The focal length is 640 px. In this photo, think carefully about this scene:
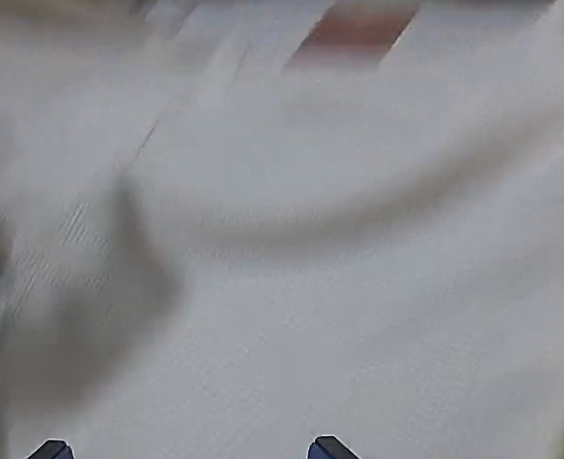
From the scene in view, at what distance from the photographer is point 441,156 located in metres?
0.299

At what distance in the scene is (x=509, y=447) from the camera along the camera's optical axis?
0.206 m

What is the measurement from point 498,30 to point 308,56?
126mm

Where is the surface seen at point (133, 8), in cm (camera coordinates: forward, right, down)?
(58.5, -13.5, -21.3)

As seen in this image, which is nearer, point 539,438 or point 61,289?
point 539,438

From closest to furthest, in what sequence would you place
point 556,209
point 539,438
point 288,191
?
point 539,438 < point 556,209 < point 288,191

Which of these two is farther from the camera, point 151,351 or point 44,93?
point 44,93

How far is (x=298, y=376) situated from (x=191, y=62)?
0.279 meters

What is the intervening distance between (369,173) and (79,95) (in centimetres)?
19.9

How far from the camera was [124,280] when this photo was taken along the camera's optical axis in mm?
325

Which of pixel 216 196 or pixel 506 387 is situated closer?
pixel 506 387

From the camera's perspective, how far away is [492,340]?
236 millimetres

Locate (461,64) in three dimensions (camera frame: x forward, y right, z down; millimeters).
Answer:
(358, 105, -96)

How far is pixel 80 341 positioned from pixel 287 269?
0.113m

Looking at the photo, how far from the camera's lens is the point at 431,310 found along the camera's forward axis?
25.4cm

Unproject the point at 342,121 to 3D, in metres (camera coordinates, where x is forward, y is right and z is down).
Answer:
(0.343, 0.033, -0.058)

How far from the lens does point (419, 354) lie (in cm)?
24.4

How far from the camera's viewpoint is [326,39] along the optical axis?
428 mm

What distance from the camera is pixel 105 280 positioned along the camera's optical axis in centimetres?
33.1

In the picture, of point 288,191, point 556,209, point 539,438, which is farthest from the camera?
point 288,191

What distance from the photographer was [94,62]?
1.382 ft

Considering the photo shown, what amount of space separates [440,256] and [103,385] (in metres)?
0.163

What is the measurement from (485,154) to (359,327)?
0.334 feet
